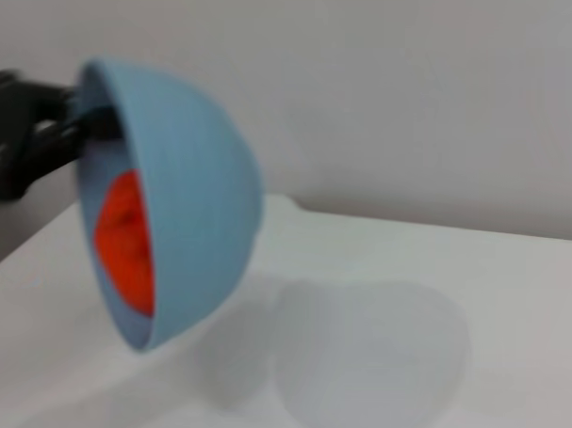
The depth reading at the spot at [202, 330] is 51.5 centimeters.
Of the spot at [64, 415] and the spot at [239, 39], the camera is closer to the spot at [64, 415].
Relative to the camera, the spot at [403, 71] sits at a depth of 51.7 centimeters.
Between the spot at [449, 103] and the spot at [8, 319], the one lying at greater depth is the spot at [8, 319].
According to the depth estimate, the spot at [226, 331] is 50.2 centimeters from the camera.
